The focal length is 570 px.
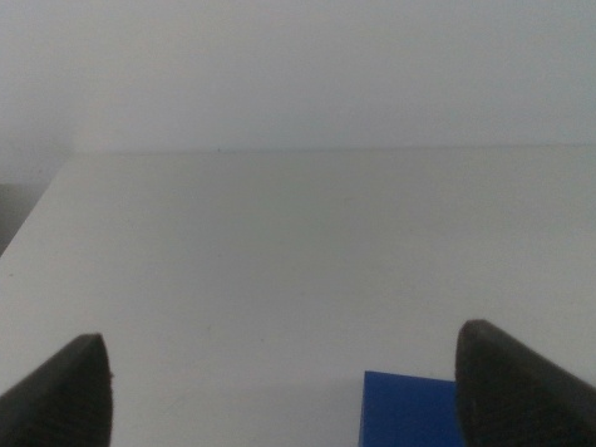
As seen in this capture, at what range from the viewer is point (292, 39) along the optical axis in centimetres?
58.8

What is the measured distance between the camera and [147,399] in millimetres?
317

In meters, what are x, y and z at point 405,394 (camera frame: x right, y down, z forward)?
(0.047, 0.075, 0.252)

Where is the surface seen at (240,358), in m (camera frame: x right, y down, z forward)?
(-0.035, 0.083, 0.347)

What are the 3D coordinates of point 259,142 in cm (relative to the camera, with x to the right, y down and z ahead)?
(-4.4, -9.2, 64.1)

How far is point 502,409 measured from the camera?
0.098m

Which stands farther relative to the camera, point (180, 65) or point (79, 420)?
point (180, 65)

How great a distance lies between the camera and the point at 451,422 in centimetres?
23.9

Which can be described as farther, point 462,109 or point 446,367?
point 462,109

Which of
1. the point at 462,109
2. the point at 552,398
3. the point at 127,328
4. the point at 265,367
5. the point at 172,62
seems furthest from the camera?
the point at 462,109

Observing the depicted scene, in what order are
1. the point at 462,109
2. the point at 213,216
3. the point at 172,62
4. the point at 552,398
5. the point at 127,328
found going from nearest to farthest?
the point at 552,398 < the point at 127,328 < the point at 213,216 < the point at 172,62 < the point at 462,109

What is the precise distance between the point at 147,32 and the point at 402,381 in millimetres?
462

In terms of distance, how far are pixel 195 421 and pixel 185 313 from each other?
0.314ft

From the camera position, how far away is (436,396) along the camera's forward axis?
25.2cm

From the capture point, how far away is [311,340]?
0.362 meters

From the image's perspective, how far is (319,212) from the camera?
1.697 feet

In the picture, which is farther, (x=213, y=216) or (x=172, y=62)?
(x=172, y=62)

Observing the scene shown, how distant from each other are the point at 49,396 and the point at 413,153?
58.4cm

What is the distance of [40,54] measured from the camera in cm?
58.3

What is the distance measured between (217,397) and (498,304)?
0.204 m

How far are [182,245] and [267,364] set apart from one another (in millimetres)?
159

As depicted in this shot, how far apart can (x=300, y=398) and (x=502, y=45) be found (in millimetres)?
451

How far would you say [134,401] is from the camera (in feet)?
1.037
